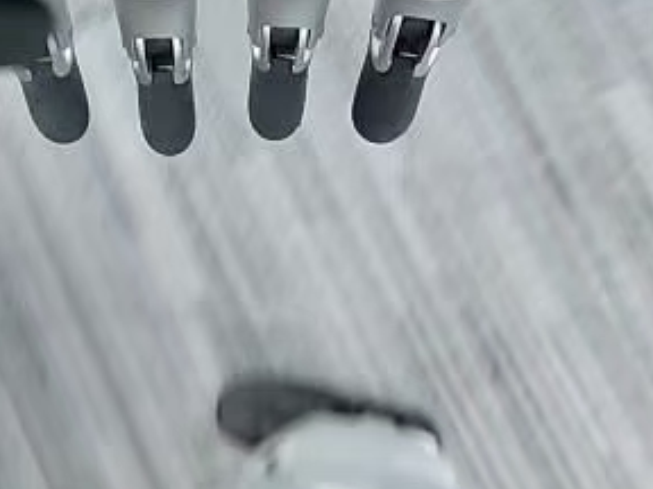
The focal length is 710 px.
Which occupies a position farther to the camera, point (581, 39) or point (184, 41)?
point (581, 39)

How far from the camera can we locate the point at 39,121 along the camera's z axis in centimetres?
16.6

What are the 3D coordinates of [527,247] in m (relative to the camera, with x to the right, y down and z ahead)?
(0.163, 0.005, 0.676)

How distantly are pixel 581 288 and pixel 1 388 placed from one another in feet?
1.682

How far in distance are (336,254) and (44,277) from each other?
0.881ft

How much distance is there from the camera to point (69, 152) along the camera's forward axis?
2.123 ft

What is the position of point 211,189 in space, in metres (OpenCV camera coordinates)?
(-0.104, -0.053, 0.658)

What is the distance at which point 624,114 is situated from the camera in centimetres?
70.6

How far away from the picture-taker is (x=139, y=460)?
1.990 feet

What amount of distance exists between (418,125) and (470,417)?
259mm

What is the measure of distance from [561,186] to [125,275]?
15.08 inches

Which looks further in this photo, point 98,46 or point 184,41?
point 98,46

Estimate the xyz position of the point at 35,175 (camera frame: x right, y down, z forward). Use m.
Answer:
(-0.272, -0.069, 0.639)

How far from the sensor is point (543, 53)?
710mm

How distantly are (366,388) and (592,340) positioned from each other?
18.7 centimetres

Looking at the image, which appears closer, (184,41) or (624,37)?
(184,41)

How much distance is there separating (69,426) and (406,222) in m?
0.353

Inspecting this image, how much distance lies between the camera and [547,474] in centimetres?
64.5

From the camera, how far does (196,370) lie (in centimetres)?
62.7

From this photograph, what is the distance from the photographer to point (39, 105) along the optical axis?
160mm

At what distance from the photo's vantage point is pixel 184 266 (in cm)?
64.2
